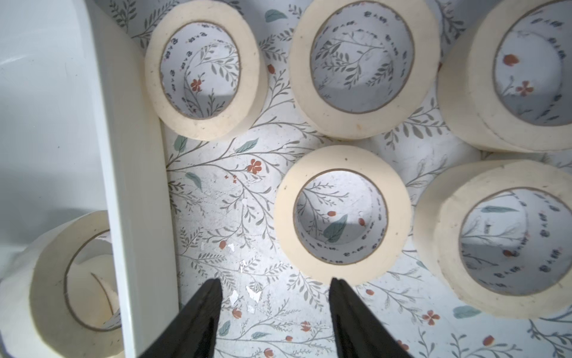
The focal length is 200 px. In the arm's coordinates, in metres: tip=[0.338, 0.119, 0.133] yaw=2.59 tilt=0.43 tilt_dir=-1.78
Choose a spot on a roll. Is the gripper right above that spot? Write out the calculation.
Roll: pixel (493, 230)
Spot straight below the gripper: (293, 228)
Error right in the image ≈ 0.187 m
Error up in the image ≈ -0.002 m
Image right, in the arm's axes = (cos(yaw), sin(yaw)) = (cos(2.59), sin(2.59)) = (-0.852, 0.524)
Image up, in the arm's axes = (-sin(yaw), cos(yaw)) = (-0.524, -0.852)
Move = error right · image right + error up · image up = 0.187 · (-0.852, 0.524) + (-0.002) · (-0.524, -0.852) = (-0.158, 0.100) m
New position = tip + move = (0.338, 0.119) + (-0.158, 0.100) = (0.180, 0.219) m
Length of the move = √((-0.158)² + 0.100²) = 0.187 m
Lined up (within 0.02 m)? 0.187 ≥ 0.02, so no
